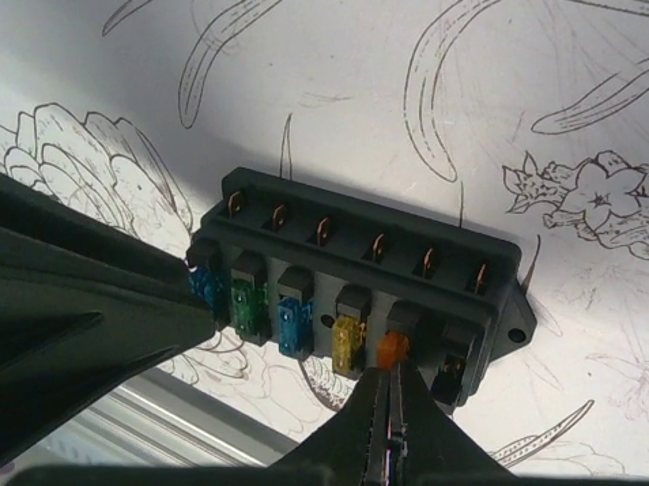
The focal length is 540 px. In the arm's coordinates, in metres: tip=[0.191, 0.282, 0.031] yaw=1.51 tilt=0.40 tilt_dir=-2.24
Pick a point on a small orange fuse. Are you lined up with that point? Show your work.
Small orange fuse: pixel (393, 349)
Going straight down, the gripper lands at: (415, 297)
Gap right in the picture ≈ 0.006 m, ignoring height (the point only appears left of the landing spot because of the viewpoint)
Gap up in the picture ≈ 0.010 m, ignoring height (the point only appears below the landing spot because of the viewpoint)
Picture right, in the arm's axes = (cos(yaw), sin(yaw)) = (cos(1.51), sin(1.51)) = (0.061, 0.998)
Picture up, in the arm's axes = (-sin(yaw), cos(yaw)) = (-0.998, 0.061)
Move = gap right × picture right + gap up × picture up = 0.006 × (0.061, 0.998) + 0.010 × (-0.998, 0.061) = (-0.010, 0.007) m
Goal = tip + move = (0.191, 0.282) + (-0.010, 0.007) = (0.181, 0.289) m
Length of the move = √((-0.010)² + 0.007²) = 0.012 m
Lined up (within 0.02 m)? 0.012 < 0.02, so yes
